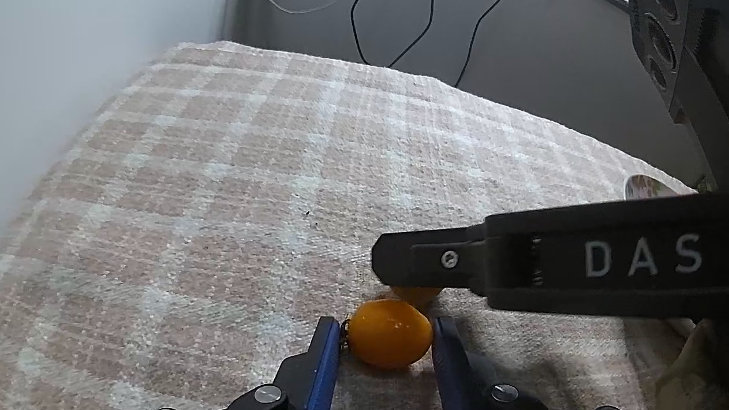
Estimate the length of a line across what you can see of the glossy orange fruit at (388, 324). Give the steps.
True size ≈ 2.5 cm
Endpoints: (387, 299), (391, 370)
Apparent size = sqrt((391 - 387)^2 + (370 - 299)^2) = 71 px
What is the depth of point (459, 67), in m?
0.553
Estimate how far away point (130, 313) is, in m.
0.105
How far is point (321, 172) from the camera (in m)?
0.183
